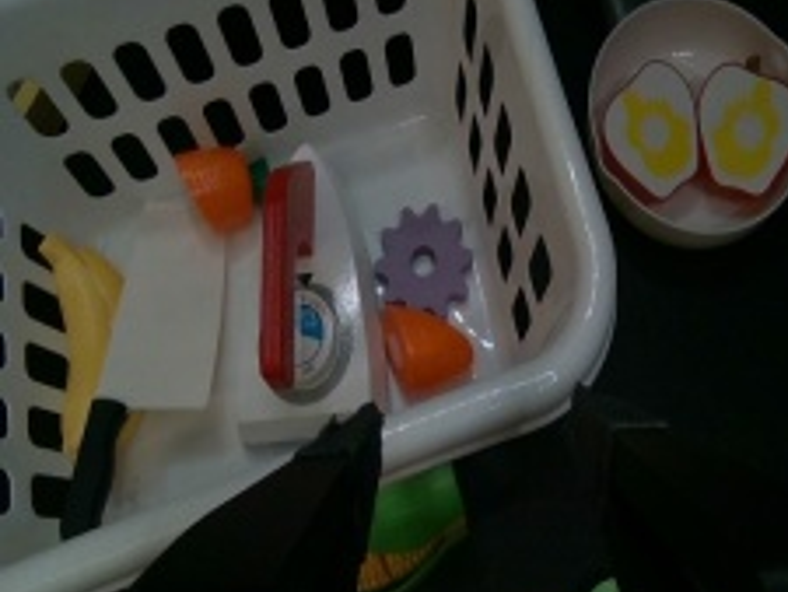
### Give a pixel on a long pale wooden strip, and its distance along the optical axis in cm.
This photo doesn't show any long pale wooden strip.

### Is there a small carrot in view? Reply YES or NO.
YES

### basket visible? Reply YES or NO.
YES

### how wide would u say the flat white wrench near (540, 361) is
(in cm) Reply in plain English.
I don't see the flat white wrench anywhere in the frame.

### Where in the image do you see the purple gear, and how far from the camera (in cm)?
(429, 253), 30.7 centimeters

